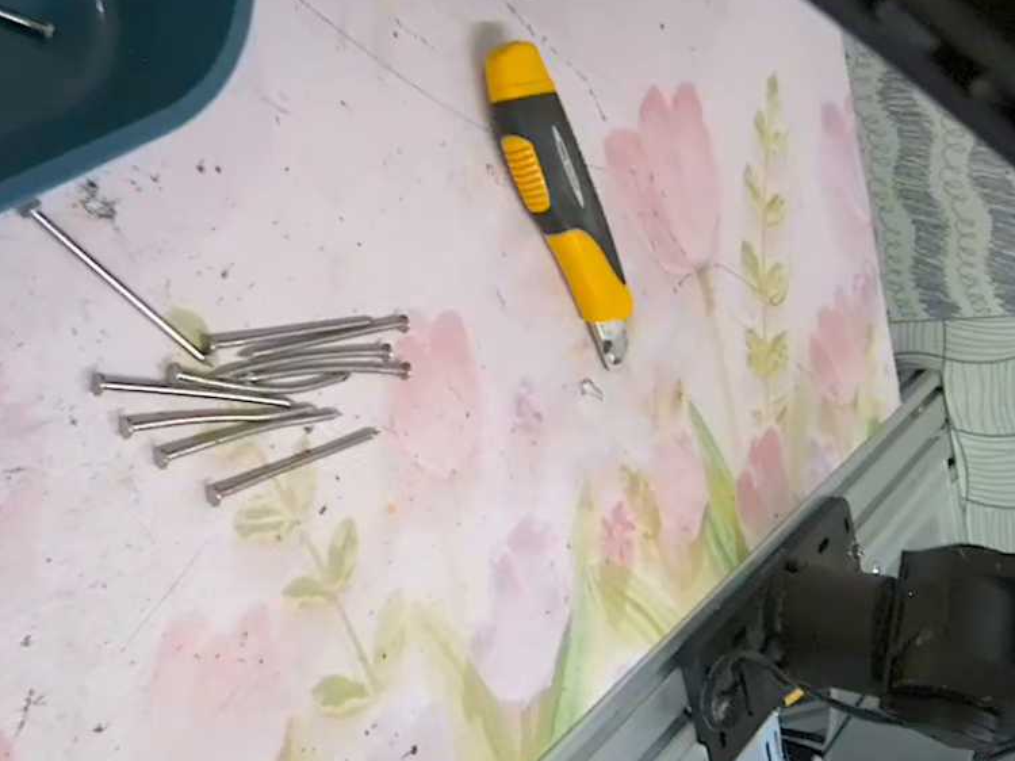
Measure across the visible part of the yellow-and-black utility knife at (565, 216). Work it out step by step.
Actual size ≈ 15.6 cm
Edges: (501, 45), (620, 362)
Apparent size = sqrt((620 - 501)^2 + (362 - 45)^2) = 339 px
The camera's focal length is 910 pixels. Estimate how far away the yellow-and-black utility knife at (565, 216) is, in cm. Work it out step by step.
Depth = focal length * actual size / apparent size = 910 * 15.6 / 339 = 41.9 cm
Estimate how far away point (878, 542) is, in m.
0.65
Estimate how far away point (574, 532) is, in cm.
43.5
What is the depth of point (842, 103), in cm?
64.7
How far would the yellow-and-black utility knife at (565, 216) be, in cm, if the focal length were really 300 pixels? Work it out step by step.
Depth = focal length * actual size / apparent size = 300 * 15.6 / 339 = 13.8 cm
